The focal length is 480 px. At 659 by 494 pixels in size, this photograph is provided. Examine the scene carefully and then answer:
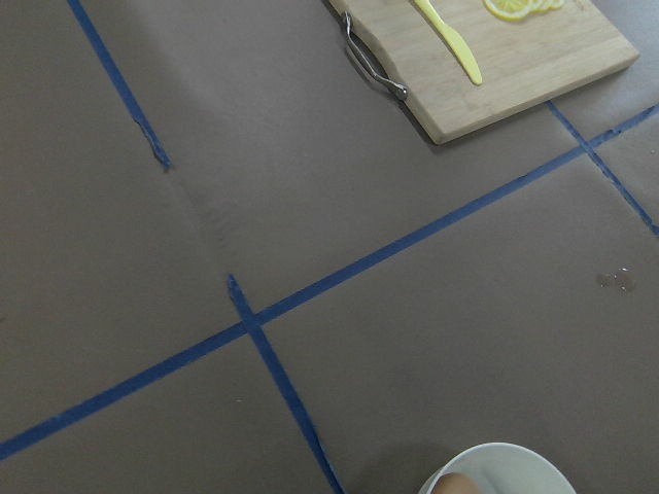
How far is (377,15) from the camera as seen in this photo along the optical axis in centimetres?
49.8

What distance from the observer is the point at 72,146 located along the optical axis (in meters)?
0.380

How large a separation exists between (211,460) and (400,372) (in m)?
0.147

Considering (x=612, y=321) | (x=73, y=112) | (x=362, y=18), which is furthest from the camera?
(x=362, y=18)

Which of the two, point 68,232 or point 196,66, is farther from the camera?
point 196,66

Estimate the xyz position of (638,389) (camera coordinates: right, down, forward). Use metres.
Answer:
(0.262, 0.119, 0.405)

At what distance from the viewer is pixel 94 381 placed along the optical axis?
315 mm

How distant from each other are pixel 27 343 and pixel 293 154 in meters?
0.247

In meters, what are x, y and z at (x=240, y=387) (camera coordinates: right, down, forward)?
(-0.062, 0.096, 0.334)

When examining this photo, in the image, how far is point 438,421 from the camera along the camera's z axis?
0.355 metres

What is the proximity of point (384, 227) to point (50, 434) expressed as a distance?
0.283m

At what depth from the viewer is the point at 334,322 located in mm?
369

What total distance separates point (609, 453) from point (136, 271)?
1.279 ft

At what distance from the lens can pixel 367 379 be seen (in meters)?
0.356

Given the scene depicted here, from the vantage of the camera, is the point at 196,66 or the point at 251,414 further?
the point at 196,66

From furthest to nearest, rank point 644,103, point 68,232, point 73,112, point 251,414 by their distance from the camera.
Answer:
1. point 644,103
2. point 73,112
3. point 68,232
4. point 251,414

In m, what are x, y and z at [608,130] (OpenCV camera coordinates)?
(0.309, -0.133, 0.531)

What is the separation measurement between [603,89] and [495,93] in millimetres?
171

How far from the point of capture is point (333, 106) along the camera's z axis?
1.496ft

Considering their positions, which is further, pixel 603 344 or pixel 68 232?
pixel 603 344

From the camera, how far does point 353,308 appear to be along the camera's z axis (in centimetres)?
37.7

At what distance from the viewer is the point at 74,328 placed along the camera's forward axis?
0.325 metres

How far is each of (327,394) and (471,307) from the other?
0.471ft
